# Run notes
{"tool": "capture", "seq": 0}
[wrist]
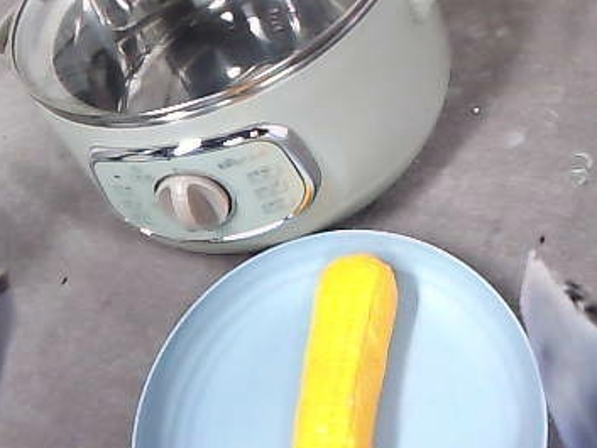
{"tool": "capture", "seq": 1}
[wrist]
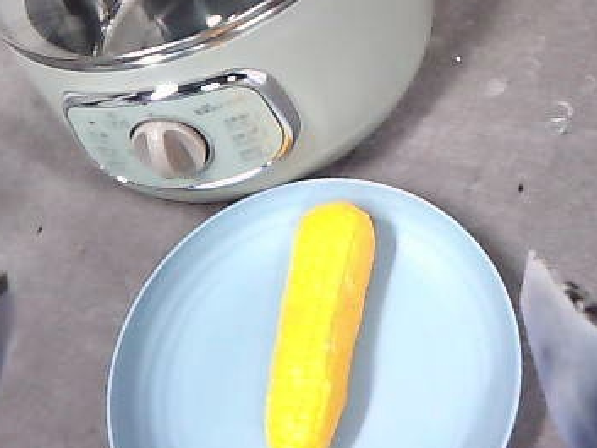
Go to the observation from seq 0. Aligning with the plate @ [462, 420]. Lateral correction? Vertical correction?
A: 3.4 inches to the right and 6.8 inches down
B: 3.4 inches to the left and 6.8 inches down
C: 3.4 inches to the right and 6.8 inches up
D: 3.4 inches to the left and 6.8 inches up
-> A
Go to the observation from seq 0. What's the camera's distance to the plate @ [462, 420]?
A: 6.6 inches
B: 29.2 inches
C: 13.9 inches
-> C
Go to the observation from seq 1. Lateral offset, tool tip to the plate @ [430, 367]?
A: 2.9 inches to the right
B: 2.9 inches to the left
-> A
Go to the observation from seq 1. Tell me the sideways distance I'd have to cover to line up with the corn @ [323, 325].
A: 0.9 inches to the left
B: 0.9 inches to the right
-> B
